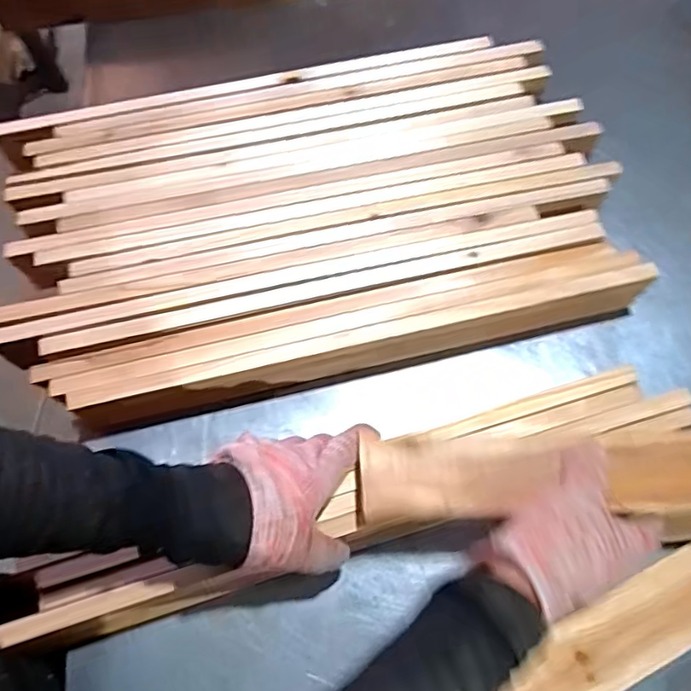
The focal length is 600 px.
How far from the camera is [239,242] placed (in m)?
0.529

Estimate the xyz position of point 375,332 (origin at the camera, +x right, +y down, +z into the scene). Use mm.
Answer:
(25, -11, 491)

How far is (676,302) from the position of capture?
0.558m

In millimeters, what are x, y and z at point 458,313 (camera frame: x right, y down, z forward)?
(94, -27, 494)

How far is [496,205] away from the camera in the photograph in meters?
0.534

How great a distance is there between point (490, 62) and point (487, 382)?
12.53 inches

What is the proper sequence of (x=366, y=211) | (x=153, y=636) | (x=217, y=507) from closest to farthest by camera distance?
1. (x=217, y=507)
2. (x=153, y=636)
3. (x=366, y=211)

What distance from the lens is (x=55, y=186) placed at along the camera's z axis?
0.555 meters

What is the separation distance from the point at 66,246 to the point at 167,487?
0.273 metres

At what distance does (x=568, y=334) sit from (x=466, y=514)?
0.744 feet

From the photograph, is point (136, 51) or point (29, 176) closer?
point (29, 176)

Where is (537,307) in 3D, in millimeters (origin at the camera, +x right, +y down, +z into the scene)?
(164, -32, 503)

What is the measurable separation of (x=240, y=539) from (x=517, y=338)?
1.025 ft

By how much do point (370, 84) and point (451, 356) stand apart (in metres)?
0.278

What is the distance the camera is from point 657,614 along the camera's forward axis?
0.442 m

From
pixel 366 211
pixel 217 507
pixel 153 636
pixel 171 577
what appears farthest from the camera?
pixel 366 211

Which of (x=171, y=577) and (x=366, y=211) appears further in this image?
(x=366, y=211)

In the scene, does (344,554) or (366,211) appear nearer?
(344,554)

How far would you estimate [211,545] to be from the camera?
37.7cm

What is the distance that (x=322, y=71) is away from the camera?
1.941 ft

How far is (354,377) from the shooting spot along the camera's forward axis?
542 mm

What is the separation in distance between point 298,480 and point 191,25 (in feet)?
1.986

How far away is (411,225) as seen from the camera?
0.530 meters
